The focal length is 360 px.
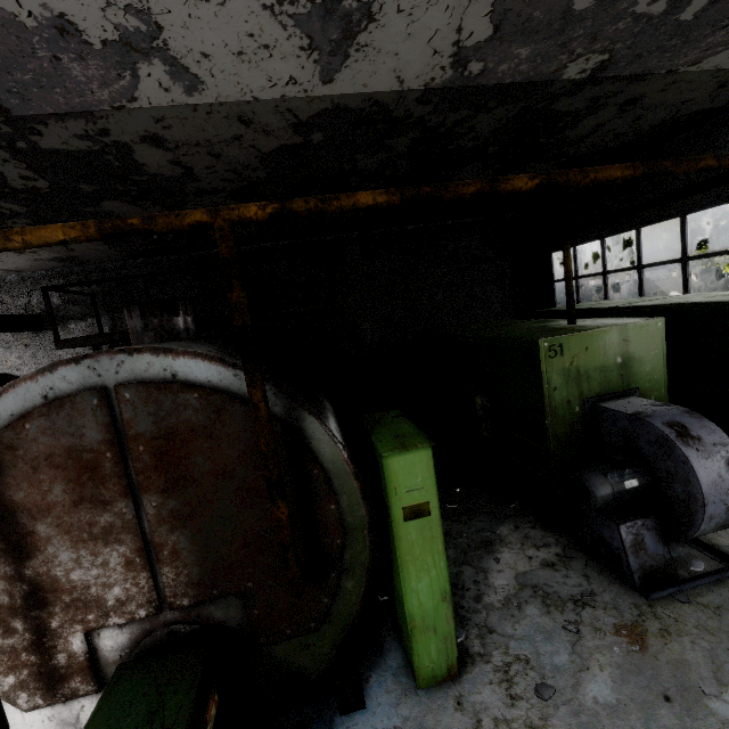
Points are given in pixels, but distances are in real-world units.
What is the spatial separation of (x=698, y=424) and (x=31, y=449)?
665cm

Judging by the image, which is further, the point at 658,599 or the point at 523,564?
the point at 523,564

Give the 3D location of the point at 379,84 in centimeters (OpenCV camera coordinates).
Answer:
(22, -402, 525)

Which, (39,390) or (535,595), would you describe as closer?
(39,390)

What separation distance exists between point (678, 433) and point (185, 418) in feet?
17.2

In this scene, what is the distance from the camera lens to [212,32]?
390cm

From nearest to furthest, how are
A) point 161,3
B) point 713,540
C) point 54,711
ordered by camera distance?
point 54,711
point 161,3
point 713,540

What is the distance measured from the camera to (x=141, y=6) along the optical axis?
348 centimetres

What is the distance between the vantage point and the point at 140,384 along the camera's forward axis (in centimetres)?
282

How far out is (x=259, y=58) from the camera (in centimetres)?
438

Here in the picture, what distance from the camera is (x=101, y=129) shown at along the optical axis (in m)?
5.28

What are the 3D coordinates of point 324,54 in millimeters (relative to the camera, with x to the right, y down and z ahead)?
(-496, -3809, 4473)

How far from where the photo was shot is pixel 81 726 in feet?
10.1

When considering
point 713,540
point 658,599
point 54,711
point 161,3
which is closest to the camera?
point 54,711

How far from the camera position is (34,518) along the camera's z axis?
2.80m

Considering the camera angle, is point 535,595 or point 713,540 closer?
point 535,595

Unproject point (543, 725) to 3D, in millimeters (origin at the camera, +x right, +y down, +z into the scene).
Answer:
(1550, 3114, 3148)

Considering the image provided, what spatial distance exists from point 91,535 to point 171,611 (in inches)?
36.4

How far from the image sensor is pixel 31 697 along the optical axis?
294cm

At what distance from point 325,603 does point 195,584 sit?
1.13m

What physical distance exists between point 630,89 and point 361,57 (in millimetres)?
5219

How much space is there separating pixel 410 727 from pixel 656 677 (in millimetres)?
2327

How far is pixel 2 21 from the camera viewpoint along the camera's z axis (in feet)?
11.2
